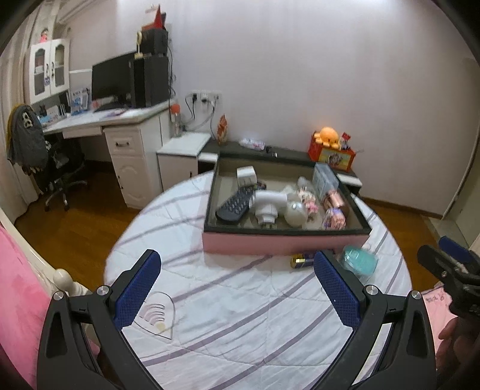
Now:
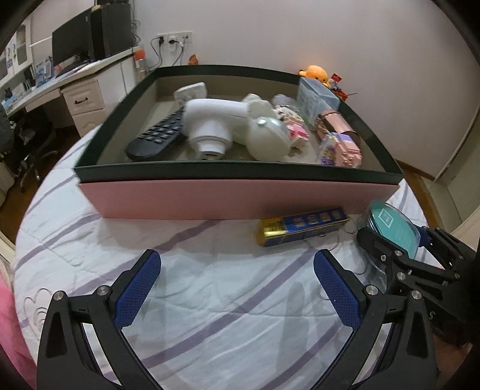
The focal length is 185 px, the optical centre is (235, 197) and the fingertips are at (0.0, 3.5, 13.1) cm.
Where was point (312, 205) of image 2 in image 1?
[318, 248]
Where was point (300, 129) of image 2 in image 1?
[313, 205]
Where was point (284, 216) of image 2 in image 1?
[304, 253]
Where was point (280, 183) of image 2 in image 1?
[303, 238]
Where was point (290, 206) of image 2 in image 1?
[307, 248]
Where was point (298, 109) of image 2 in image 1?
[313, 188]
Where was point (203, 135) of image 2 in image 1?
[264, 212]
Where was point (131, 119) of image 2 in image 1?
[214, 193]
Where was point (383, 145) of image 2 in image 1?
[361, 212]
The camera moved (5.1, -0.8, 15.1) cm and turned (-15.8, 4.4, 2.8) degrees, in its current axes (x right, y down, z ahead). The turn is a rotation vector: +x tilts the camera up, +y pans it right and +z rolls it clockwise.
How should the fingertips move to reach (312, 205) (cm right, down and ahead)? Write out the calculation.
Match in image 1: (318, 248)
Lens distortion: too large to triangulate
Depth by eye: about 13.8 cm
Right of the camera: about 6.1 cm
Down from the camera: about 0.6 cm
From the fingertips = (right, down, depth) - fingertips = (6.1, 0.6, 13.8) - (0.0, 3.5, 13.1) = (6.1, -2.9, 0.7) cm
Between the fingers? no
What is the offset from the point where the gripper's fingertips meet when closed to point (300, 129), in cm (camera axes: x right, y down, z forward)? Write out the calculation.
Match in image 1: (313, 205)
Lens distortion: too large to triangulate
Depth by eye: about 19.1 cm
Right of the camera: about 7.3 cm
Down from the camera: about -7.7 cm
From the fingertips = (right, down, depth) - fingertips = (7.3, -7.7, 19.1) - (0.0, 3.5, 13.1) = (7.3, -11.2, 6.0) cm
Between the fingers? no
